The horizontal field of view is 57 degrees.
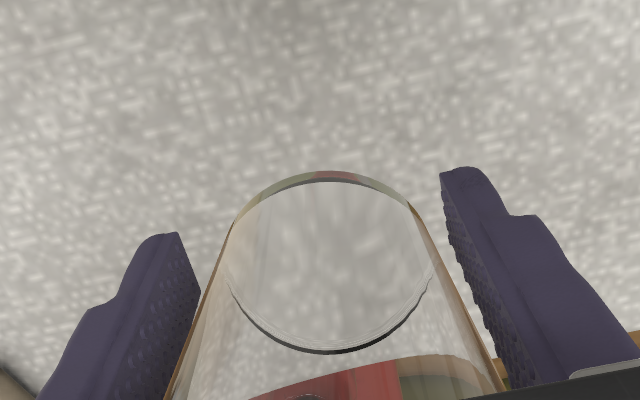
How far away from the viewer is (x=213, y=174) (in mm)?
297

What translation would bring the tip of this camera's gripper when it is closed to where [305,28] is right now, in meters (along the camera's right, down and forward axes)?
(-0.005, -0.087, 0.114)

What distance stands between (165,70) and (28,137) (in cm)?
7.8

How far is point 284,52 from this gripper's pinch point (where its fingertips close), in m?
0.142

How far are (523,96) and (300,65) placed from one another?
0.108 meters

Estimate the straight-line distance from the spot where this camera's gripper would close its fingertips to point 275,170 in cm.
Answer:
14.8

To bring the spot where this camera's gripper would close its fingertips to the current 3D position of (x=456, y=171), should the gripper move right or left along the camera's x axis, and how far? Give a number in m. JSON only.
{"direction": "right", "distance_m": 0.034}

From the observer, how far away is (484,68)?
0.905 ft

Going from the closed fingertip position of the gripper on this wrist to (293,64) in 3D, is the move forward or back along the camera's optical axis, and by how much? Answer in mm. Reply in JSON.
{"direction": "forward", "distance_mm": 121}

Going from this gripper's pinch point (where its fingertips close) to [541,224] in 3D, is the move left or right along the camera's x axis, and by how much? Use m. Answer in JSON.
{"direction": "right", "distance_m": 0.044}

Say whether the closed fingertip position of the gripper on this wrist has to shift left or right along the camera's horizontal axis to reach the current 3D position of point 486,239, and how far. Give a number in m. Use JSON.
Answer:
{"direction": "right", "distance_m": 0.034}

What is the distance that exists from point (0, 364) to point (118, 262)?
107 millimetres

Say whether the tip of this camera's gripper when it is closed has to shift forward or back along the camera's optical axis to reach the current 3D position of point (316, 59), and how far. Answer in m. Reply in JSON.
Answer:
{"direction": "forward", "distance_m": 0.120}

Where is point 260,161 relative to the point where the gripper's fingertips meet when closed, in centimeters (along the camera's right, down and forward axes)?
(-2.9, -2.8, 14.2)

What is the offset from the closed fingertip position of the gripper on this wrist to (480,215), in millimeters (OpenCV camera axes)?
(35, -6, -31)

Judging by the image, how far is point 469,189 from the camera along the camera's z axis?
13.2cm

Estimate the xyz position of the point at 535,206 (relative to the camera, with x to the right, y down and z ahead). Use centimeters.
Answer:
(11.4, 0.3, 30.8)

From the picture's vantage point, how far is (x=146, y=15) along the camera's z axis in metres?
0.263

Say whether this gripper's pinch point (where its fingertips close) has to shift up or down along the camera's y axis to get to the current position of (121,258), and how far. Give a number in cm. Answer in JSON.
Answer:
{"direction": "down", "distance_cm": 2.3}

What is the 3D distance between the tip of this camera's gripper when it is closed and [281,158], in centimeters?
14.6
